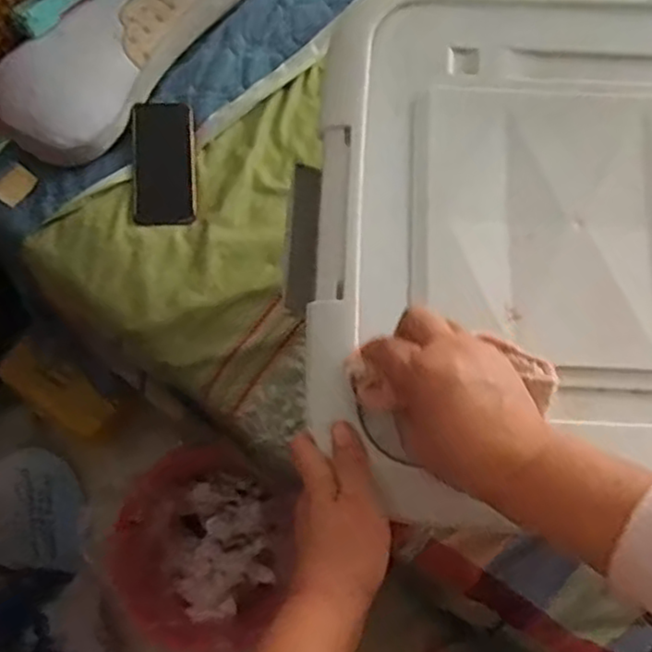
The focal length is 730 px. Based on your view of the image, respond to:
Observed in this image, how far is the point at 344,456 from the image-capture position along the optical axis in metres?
0.48

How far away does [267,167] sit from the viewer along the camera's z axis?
945 mm

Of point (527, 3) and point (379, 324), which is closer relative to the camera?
point (379, 324)

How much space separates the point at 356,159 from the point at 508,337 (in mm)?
180

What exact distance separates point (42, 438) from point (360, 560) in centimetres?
93.2

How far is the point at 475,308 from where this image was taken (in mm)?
537

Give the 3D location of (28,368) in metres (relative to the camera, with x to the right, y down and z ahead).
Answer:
(-0.466, 0.067, 1.135)

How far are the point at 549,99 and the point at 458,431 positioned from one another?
0.31 meters

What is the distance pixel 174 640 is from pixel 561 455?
0.81 m

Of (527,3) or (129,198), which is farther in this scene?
(129,198)

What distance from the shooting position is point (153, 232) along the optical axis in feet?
2.92

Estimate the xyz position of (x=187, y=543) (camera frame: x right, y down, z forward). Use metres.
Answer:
(-0.214, 0.334, 1.120)

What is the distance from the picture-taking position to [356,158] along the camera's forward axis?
22.28 inches

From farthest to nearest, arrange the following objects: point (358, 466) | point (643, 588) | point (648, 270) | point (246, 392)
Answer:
point (246, 392)
point (648, 270)
point (358, 466)
point (643, 588)

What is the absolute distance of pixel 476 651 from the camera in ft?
3.65

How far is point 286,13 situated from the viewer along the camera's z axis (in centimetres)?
100.1

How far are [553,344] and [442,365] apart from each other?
5.46 inches

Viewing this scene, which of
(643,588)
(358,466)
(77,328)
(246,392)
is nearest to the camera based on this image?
(643,588)

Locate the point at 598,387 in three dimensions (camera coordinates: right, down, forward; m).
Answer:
(0.197, 0.044, 0.524)

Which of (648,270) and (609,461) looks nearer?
(609,461)

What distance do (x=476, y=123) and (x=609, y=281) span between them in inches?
6.34

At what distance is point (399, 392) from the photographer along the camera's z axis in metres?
0.46

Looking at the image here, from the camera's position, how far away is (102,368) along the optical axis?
3.395 ft
